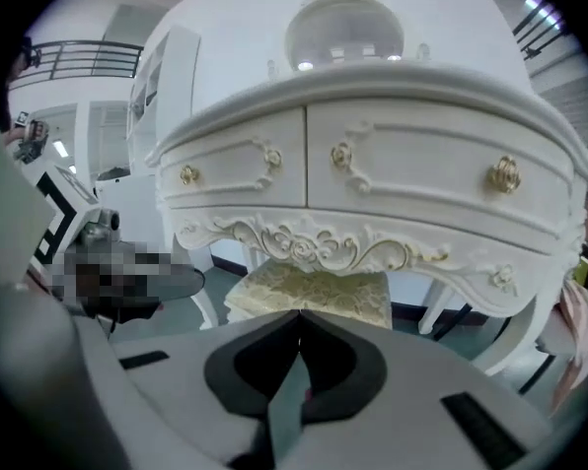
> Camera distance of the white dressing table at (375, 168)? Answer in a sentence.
The estimated depth of the white dressing table at (375, 168) from the camera is 13.2 cm.
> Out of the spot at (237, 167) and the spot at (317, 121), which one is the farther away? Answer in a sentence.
From the camera's viewpoint, the farther of the spot at (237, 167) and the spot at (317, 121) is the spot at (237, 167).
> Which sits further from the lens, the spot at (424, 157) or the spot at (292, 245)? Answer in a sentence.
Of the spot at (292, 245) and the spot at (424, 157), the one with the larger depth is the spot at (292, 245).
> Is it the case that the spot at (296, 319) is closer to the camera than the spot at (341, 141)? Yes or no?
Yes.
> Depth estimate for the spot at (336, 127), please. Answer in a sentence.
The camera sees the spot at (336, 127) at a depth of 13.4 cm.
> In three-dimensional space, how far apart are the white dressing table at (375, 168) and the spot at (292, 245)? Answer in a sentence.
distance from the white dressing table at (375, 168) to the spot at (292, 245) is roughly 13.7 cm
